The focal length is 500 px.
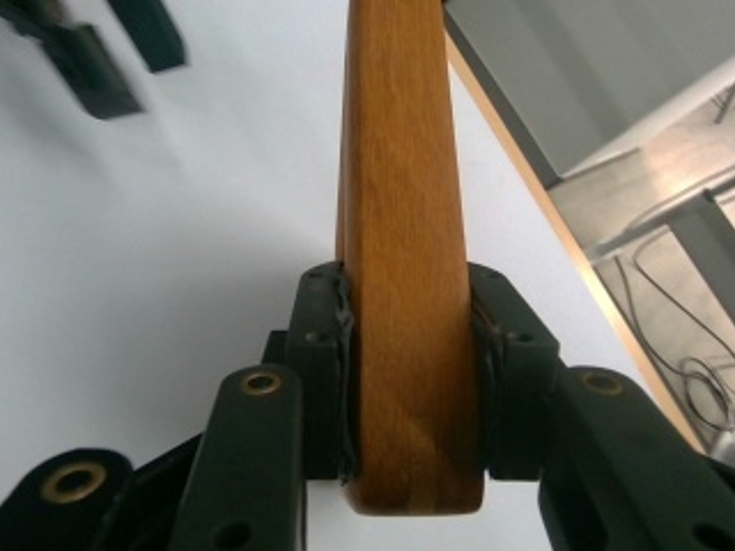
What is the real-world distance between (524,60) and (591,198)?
1.968 feet

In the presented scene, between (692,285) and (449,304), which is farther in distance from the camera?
(692,285)

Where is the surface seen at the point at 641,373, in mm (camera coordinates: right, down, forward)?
(237, 84, 434)

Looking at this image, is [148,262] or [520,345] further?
[148,262]

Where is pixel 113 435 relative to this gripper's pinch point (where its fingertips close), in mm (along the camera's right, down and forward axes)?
(-106, 56, 80)

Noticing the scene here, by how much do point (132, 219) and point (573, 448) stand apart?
222mm

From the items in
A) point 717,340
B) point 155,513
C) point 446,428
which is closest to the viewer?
point 155,513

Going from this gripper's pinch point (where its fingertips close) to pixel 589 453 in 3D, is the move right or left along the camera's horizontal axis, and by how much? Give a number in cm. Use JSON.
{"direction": "right", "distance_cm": 2.0}

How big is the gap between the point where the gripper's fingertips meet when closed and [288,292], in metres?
0.158

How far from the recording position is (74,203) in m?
0.221

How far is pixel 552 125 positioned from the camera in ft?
5.578

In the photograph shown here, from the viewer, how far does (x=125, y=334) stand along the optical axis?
211 mm

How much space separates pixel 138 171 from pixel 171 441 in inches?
5.17

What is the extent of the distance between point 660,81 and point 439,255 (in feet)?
5.547

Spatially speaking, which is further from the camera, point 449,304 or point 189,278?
point 189,278

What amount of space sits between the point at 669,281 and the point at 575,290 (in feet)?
6.326

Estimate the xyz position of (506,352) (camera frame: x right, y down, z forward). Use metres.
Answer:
(0.021, 0.012, 0.076)

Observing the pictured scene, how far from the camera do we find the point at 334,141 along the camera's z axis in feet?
1.077

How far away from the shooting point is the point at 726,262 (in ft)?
4.872

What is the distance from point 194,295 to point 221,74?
5.79 inches

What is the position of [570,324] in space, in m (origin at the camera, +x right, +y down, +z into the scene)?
(0.155, 0.038, 0.385)

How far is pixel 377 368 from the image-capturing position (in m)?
0.085

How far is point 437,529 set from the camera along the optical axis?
249 millimetres

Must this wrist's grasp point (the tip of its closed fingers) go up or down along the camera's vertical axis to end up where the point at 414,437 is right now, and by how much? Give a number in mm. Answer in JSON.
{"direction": "down", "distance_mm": 20}

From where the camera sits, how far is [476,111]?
44.1 centimetres

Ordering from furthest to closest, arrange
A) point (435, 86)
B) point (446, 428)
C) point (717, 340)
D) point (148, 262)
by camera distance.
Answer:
1. point (717, 340)
2. point (148, 262)
3. point (435, 86)
4. point (446, 428)

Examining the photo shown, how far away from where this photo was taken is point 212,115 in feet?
0.929
